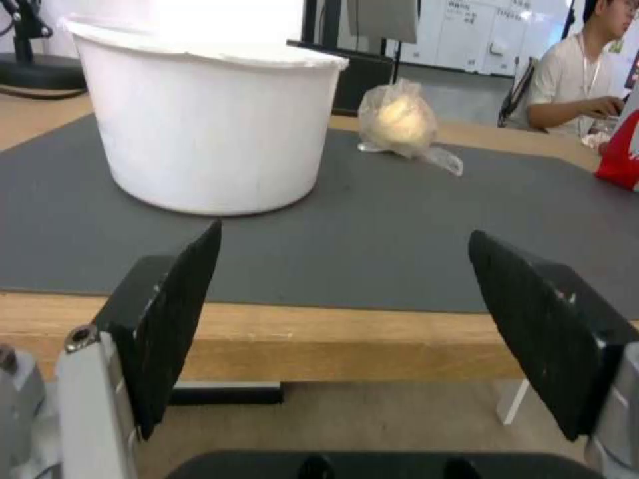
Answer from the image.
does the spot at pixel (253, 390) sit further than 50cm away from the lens Yes
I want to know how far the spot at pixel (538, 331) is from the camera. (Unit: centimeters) 9.1cm
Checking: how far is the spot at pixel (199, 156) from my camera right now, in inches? 8.4in
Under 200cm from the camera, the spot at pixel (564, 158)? Yes
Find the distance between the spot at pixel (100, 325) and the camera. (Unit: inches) 3.0in
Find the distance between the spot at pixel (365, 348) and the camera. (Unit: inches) 6.9in
